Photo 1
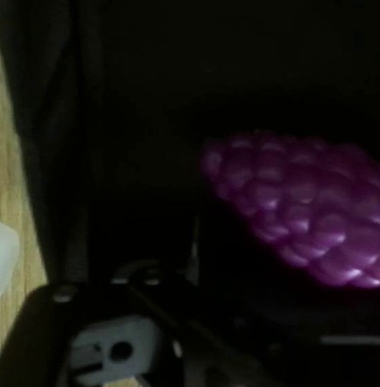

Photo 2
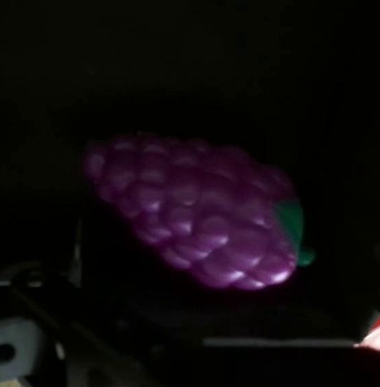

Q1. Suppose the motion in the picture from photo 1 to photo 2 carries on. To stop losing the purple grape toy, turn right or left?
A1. left

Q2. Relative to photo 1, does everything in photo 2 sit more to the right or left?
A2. left

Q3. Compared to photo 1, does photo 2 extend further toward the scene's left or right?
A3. right

